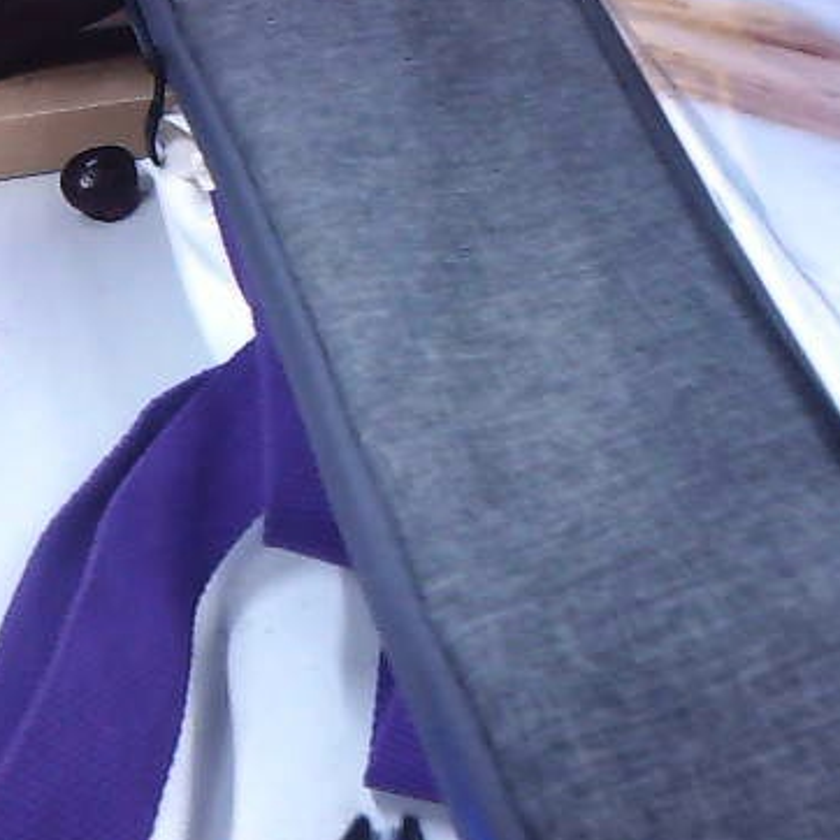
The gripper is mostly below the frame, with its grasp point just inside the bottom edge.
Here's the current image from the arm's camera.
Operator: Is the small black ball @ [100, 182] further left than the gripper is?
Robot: yes
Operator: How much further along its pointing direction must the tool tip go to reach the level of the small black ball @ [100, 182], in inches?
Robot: 13.2
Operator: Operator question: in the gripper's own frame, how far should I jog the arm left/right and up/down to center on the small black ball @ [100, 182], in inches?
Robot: left 5.8, then down 2.1
